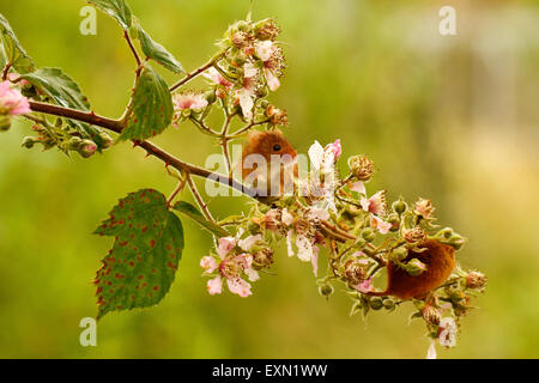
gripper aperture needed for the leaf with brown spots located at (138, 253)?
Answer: About 1.7 in.
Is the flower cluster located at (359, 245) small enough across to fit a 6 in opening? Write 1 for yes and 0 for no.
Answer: 1
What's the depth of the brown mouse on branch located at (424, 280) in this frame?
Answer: About 16.6 in.
